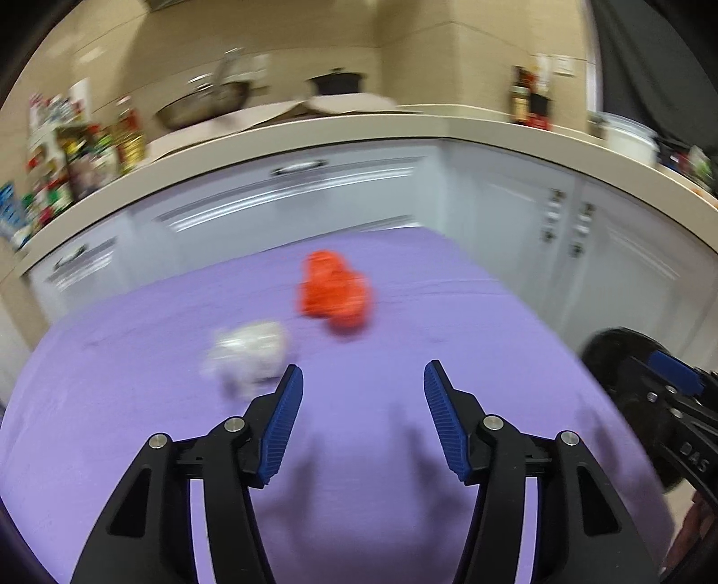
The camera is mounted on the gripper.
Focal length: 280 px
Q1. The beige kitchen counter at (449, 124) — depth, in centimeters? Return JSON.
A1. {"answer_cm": 59.3}

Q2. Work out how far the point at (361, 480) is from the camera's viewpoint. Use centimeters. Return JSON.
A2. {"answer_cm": 13.5}

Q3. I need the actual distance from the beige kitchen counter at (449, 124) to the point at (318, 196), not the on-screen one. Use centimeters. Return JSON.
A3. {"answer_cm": 40.0}

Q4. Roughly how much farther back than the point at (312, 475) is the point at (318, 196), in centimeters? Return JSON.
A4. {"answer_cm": 45.9}

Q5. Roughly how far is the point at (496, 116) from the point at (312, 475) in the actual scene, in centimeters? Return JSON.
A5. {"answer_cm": 106.0}

